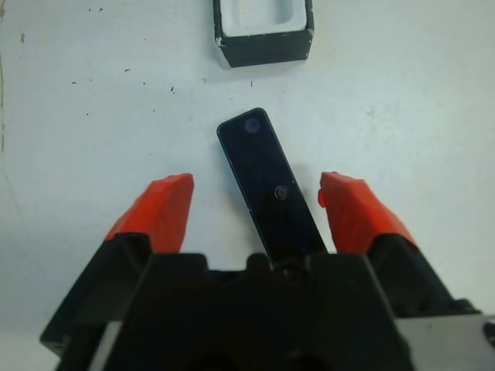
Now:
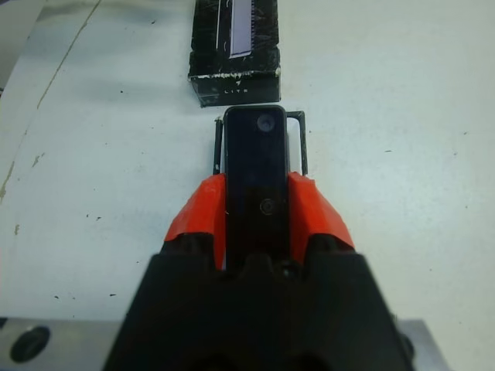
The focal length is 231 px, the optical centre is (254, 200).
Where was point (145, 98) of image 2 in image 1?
out of view
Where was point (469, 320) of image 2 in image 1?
[454, 56]
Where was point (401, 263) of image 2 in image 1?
[395, 13]
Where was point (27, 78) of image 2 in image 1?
out of view
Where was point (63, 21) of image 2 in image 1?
out of view
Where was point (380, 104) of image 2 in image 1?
out of view
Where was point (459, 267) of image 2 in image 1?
[446, 13]
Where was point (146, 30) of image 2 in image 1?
out of view
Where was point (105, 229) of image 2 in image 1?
[108, 20]
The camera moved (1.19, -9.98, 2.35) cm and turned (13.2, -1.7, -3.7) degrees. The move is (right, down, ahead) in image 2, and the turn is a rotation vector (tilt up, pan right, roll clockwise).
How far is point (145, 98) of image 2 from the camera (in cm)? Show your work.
Match in image 1: out of view, so can't triangulate
Depth ≈ 16.2 cm
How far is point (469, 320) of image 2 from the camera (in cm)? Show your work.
Match in image 1: (454, 56)
Lens distortion: too large to triangulate
Depth ≈ 10.9 cm
